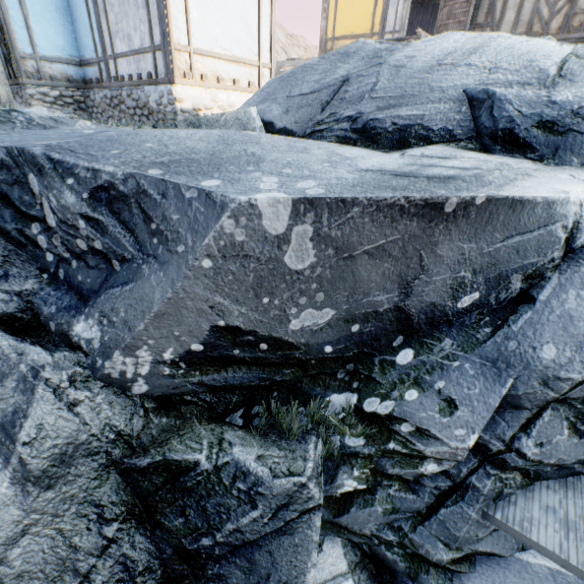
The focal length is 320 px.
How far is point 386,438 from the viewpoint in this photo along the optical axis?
300cm

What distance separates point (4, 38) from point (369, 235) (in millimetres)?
11637

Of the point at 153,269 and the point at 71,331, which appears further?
the point at 71,331

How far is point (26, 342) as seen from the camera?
241 cm

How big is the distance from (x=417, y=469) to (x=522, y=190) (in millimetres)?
2733

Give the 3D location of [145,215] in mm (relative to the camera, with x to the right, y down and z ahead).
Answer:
(-1002, -525, 2134)

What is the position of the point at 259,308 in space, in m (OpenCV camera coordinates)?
(-0.26, 0.13, 2.50)

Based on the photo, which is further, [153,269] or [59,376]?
[59,376]

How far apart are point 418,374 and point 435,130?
2.75m

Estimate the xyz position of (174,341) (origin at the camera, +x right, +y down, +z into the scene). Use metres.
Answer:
(-0.94, 0.40, 2.53)

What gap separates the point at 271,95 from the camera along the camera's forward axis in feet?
15.4

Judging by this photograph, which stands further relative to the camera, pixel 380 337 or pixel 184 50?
pixel 184 50

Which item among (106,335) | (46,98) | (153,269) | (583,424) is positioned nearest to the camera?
(153,269)

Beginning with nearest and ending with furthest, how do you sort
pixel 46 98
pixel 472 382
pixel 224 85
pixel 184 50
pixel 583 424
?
pixel 472 382 < pixel 583 424 < pixel 184 50 < pixel 224 85 < pixel 46 98

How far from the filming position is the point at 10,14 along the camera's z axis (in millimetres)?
7725

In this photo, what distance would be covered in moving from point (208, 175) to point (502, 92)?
10.8 feet

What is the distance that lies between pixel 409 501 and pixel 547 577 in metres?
1.98

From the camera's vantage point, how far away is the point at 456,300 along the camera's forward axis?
113 inches

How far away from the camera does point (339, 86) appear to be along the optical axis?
437 cm

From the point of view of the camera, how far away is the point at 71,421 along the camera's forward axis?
2.45 metres

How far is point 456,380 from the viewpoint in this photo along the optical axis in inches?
114

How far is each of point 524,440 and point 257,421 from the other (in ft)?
8.26

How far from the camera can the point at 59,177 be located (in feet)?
6.86
